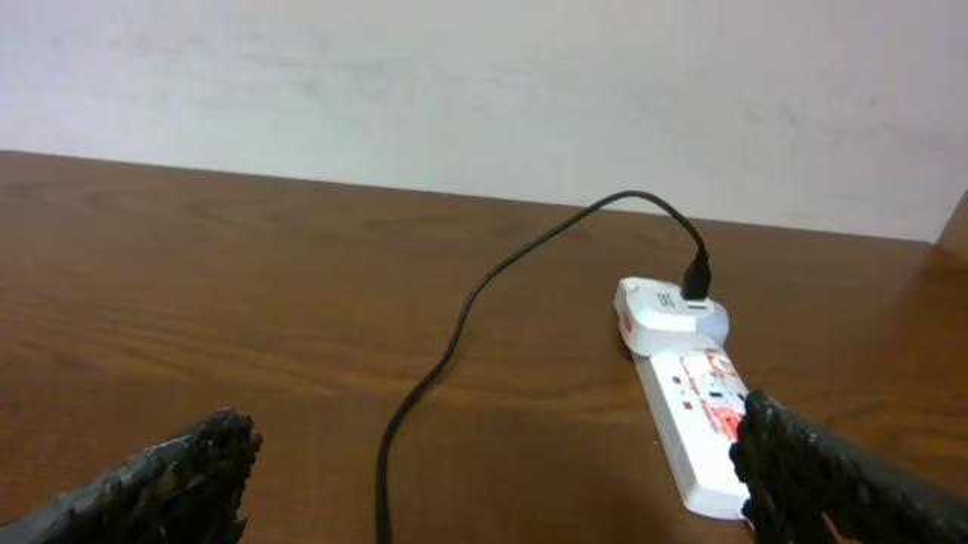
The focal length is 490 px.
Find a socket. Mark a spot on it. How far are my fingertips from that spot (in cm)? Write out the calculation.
Where the fingertips would meet: pixel (478, 449), depth ≈ 9.5 cm
Socket: pixel (696, 408), depth ≈ 30.0 cm
Ahead = object depth - fingertip depth = 30.0 - 9.5 = 20.5 cm
Right of the fingertips ≈ 13.4 cm
Down from the fingertips ≈ 5.1 cm
Distance = sqrt(ahead^2 + right^2 + down^2) = sqrt(20.5^2 + 13.4^2 + 5.1^2) = 25.0 cm
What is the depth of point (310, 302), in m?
0.399
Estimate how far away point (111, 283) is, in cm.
40.2
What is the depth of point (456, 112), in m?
0.569
